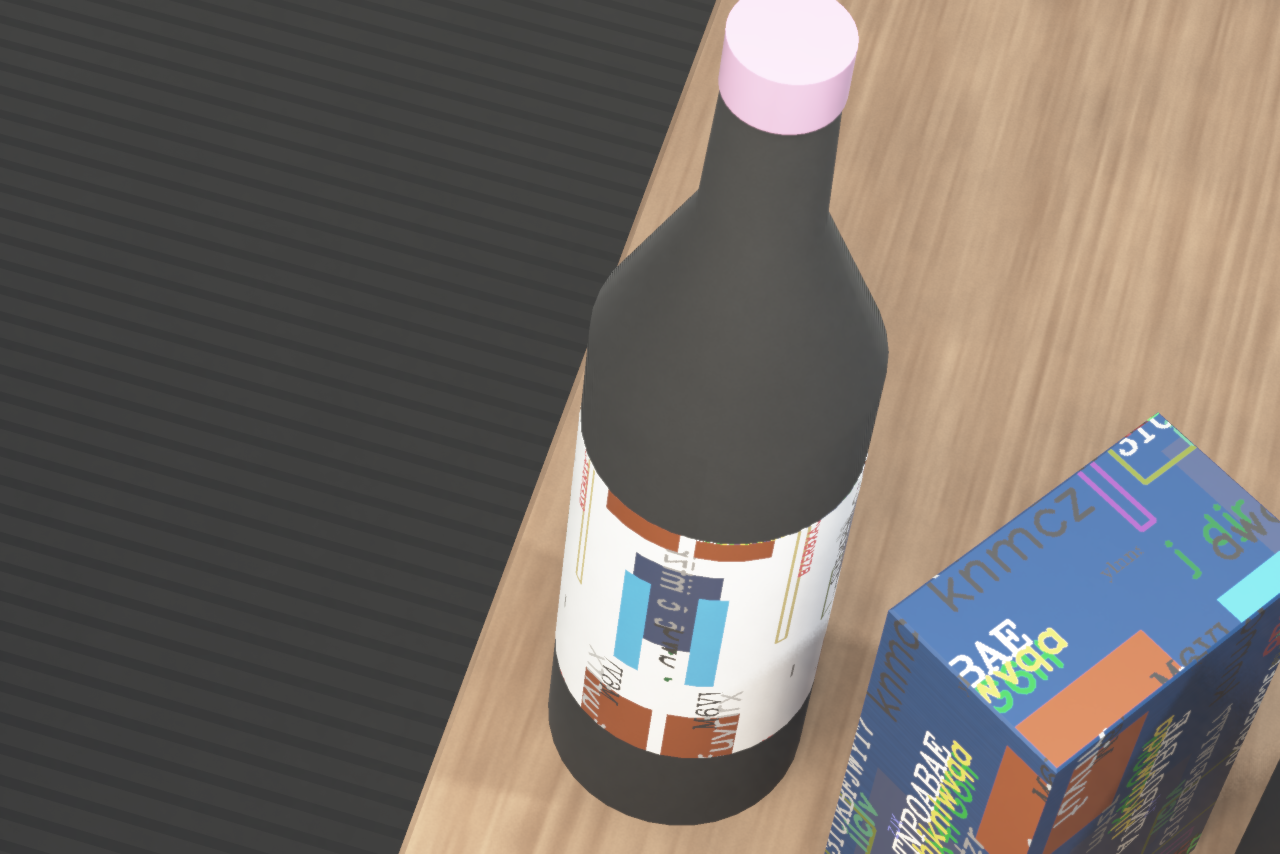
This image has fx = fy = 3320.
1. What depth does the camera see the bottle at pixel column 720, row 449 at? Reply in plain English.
About 813 millimeters.
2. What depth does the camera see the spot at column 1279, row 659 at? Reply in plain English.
About 886 millimeters.
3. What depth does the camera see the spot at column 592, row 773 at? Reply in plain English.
About 961 millimeters.
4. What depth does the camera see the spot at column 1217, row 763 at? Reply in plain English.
About 919 millimeters.
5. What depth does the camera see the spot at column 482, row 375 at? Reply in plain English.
About 1962 millimeters.
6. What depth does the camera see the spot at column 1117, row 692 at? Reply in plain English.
About 819 millimeters.
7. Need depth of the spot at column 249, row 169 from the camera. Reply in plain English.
2038 millimeters or so.
